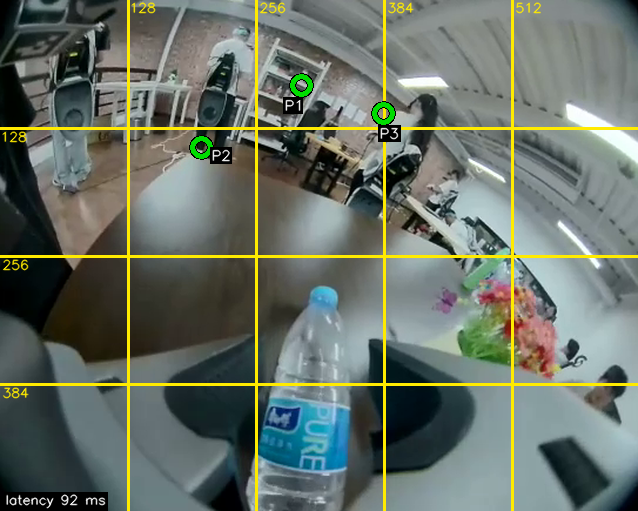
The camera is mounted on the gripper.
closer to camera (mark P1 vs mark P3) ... mark P1
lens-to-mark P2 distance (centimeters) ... 208
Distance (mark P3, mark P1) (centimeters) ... 216
